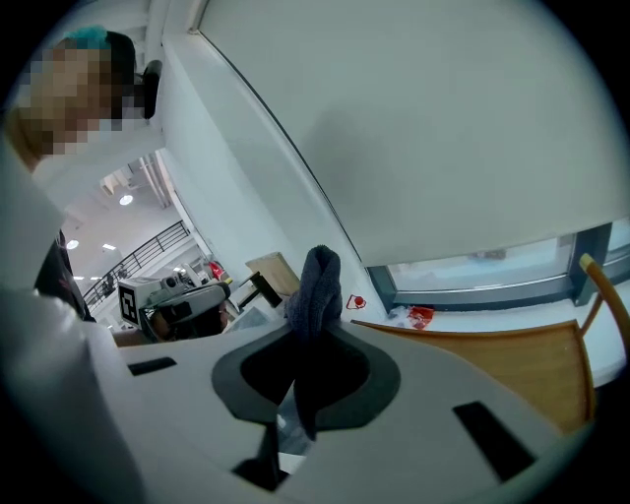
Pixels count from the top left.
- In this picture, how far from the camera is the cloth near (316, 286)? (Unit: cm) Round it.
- About 9 centimetres.
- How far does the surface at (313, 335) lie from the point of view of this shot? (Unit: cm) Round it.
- The depth is 8 centimetres.
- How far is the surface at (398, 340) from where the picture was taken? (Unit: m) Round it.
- The depth is 0.07 metres.
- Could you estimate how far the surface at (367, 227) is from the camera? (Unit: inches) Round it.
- Around 19 inches.
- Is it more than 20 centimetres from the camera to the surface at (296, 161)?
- yep
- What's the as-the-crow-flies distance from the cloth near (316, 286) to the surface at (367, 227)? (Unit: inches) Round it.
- Straight line: 17 inches.
